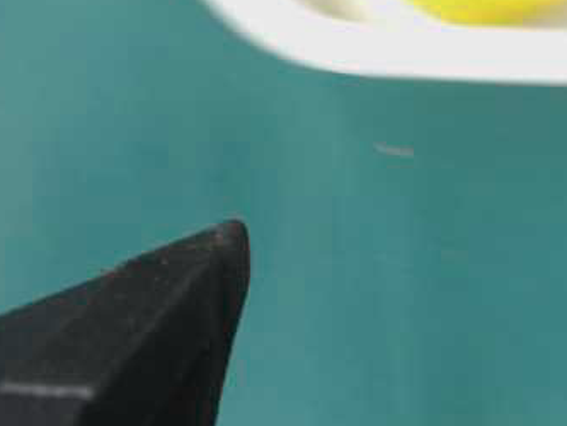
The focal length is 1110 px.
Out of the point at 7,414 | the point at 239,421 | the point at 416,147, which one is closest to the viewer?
the point at 7,414

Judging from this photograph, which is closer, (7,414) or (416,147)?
(7,414)

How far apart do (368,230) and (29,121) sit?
8.0 cm

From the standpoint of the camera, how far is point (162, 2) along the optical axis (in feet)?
0.858

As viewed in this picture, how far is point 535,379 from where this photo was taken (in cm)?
25.5

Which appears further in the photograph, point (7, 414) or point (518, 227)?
point (518, 227)

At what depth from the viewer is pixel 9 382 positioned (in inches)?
3.39

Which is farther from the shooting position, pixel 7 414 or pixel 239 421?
pixel 239 421

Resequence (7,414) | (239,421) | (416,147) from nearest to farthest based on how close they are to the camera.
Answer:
1. (7,414)
2. (239,421)
3. (416,147)

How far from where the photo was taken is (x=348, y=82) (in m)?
0.265

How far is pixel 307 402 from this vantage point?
24.3 cm

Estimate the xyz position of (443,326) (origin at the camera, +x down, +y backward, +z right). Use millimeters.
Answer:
(26, -254, 37)

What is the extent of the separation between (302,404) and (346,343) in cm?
1.7

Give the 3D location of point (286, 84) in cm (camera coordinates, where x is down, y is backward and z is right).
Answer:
(-3.0, -26.2, 0.1)

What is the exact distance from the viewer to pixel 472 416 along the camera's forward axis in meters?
0.249

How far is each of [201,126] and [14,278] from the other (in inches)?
2.13

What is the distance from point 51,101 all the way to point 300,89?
0.057 metres

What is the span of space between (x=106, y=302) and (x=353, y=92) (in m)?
0.164

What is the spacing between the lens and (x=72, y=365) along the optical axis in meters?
0.090

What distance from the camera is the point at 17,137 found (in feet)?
0.810

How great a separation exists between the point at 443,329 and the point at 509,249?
26 mm

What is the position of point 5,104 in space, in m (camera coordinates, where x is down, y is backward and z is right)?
(-0.024, -0.248, -0.062)

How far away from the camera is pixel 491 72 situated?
8.92 inches
